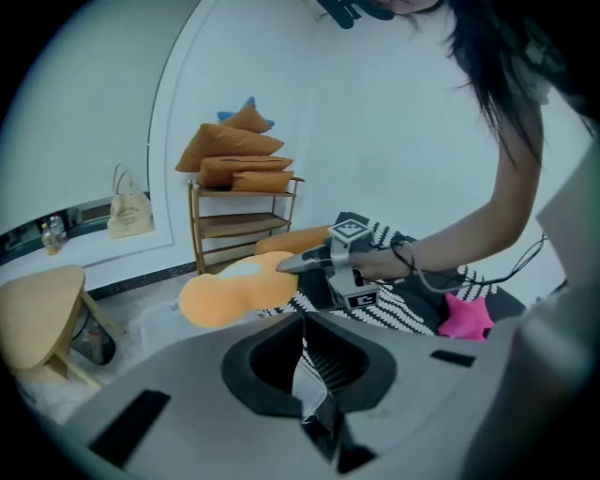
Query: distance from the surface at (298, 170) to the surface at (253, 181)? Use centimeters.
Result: 58.1 centimeters
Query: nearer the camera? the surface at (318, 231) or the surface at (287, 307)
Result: The surface at (287, 307)
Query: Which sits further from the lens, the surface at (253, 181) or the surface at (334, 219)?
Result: The surface at (334, 219)
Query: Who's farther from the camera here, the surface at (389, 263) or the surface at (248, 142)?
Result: The surface at (248, 142)
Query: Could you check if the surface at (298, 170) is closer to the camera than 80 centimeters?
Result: No
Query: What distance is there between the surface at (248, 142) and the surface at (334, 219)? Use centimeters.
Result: 75.5 centimeters
